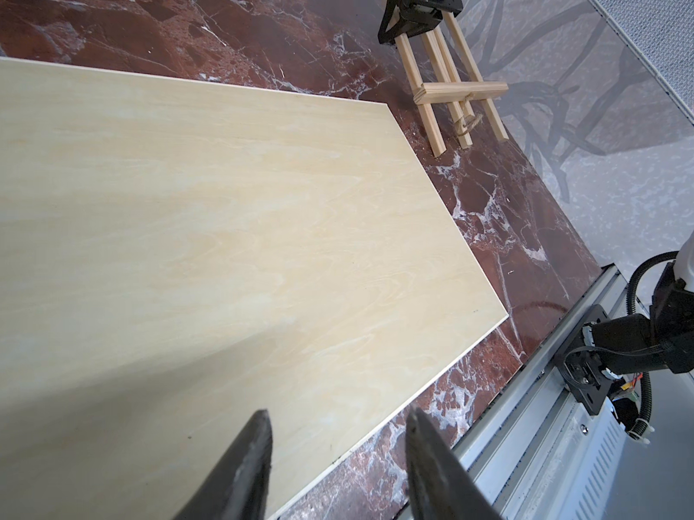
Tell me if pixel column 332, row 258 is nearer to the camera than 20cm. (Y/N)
N
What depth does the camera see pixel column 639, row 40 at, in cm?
Somewhere near 51.7cm.
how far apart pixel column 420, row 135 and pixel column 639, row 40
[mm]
I'd say 445mm.
